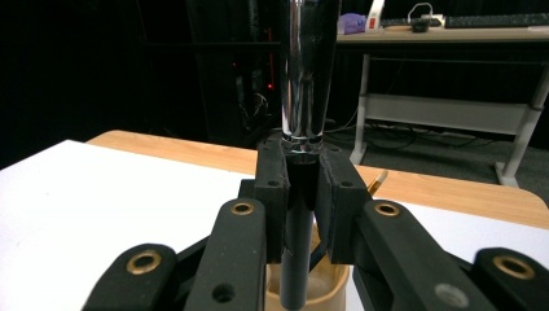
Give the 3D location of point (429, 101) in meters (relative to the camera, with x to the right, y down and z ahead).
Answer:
(0.803, -0.279, 1.435)

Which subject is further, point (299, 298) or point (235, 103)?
point (235, 103)

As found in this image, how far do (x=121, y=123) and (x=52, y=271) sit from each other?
50.50 inches

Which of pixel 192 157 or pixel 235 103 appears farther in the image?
pixel 235 103

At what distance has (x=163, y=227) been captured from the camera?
1.088 ft

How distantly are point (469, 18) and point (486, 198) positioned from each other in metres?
1.055

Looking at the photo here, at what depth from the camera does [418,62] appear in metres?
1.394

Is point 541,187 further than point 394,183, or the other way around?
point 541,187

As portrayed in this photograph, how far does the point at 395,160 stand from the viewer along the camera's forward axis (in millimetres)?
1682

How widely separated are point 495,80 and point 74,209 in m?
1.644

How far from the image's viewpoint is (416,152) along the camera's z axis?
1739 mm

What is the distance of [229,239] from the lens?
0.199ft

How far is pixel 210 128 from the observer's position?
1.518 metres

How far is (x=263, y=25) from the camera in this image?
186.9 cm

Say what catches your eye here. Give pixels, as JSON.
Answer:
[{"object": "cup", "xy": [311, 289]}]

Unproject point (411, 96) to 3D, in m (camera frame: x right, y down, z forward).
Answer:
(0.726, -0.313, 1.471)

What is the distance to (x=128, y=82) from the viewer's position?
140.8 centimetres

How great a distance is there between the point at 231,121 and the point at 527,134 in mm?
1435
